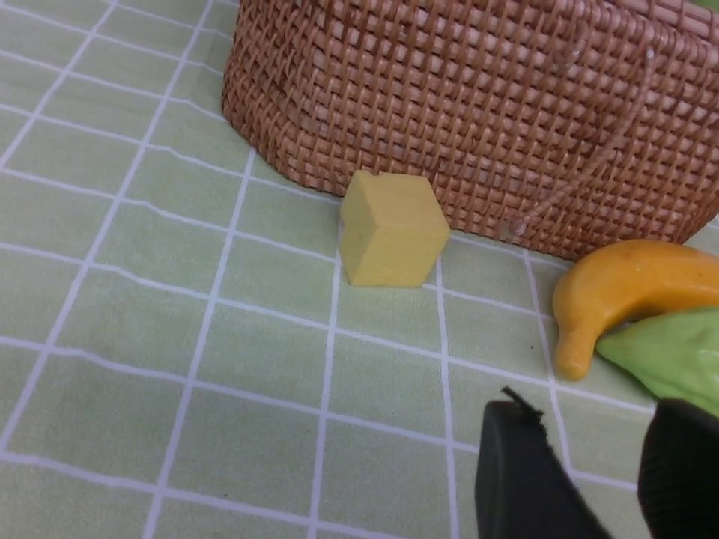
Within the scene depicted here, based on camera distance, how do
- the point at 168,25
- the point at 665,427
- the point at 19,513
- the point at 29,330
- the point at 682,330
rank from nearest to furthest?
the point at 665,427
the point at 19,513
the point at 29,330
the point at 682,330
the point at 168,25

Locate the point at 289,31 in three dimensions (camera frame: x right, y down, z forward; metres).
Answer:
(-0.030, -0.101, 0.288)

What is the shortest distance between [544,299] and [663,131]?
0.303 ft

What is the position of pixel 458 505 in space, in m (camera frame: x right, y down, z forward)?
(0.034, 0.081, 0.234)

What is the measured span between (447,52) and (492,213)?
0.261 feet

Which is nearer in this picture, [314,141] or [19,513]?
[19,513]

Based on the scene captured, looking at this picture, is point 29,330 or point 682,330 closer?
point 29,330

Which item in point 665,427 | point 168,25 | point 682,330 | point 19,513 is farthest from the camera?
point 168,25

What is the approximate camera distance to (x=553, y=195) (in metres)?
0.31

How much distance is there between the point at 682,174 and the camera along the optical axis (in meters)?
0.30

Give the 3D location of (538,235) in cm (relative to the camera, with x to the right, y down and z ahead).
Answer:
(8.5, -1.6, 32.6)

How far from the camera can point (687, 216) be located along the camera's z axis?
0.31 m

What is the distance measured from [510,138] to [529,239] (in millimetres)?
60

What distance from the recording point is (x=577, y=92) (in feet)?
0.90

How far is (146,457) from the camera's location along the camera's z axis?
0.21m

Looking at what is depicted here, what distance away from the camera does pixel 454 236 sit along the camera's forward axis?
345mm

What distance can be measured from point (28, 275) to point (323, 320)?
11.1 centimetres

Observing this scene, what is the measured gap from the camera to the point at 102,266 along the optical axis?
0.25 m

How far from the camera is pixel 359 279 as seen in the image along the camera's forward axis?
291mm

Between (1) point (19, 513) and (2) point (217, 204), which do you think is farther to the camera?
(2) point (217, 204)

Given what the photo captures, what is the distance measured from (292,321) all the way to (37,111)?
15.4cm

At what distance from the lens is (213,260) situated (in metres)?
0.28

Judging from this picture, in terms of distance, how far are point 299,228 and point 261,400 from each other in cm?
9.6
